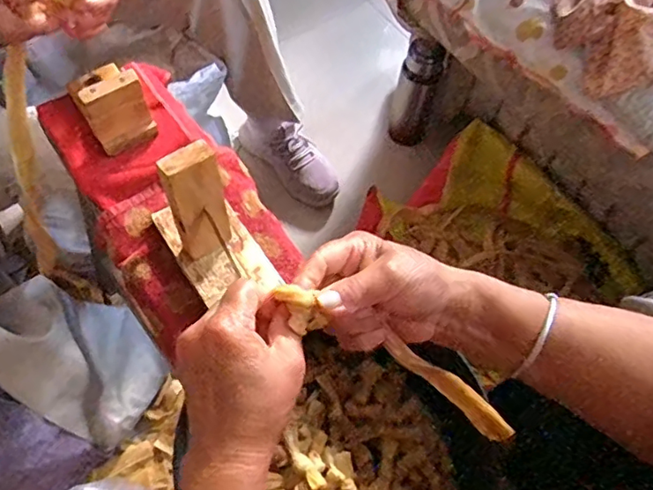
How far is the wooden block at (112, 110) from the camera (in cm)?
57.0
